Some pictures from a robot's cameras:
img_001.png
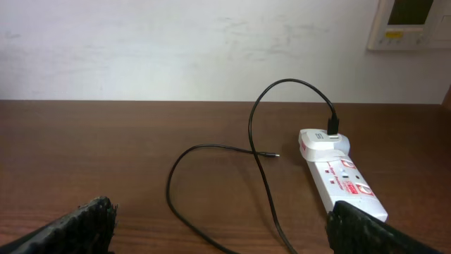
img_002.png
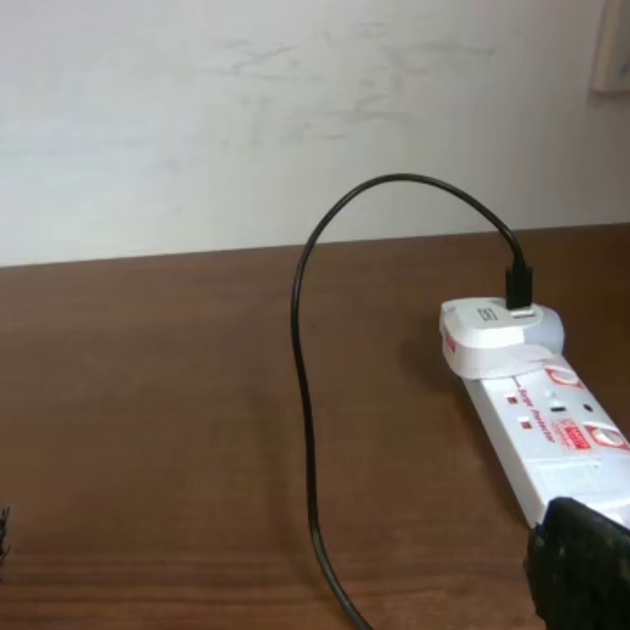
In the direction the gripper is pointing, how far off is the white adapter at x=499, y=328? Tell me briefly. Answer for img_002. Approx. 243 mm.
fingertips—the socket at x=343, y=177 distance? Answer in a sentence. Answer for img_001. I estimate 288 mm.
